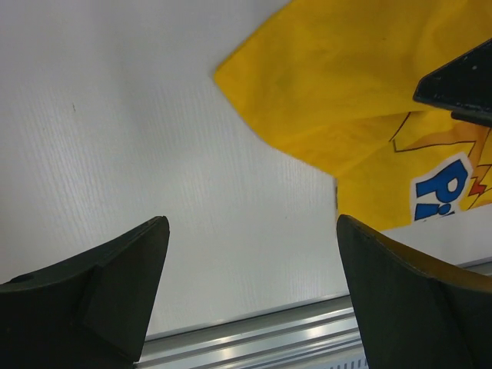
Along the gripper's pointing direction, would the yellow cloth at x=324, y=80 lie beyond a 10 centimeters advance?
a) No
b) Yes
Answer: b
Is the yellow cloth further left than the gripper is?
a) No
b) Yes
Answer: a
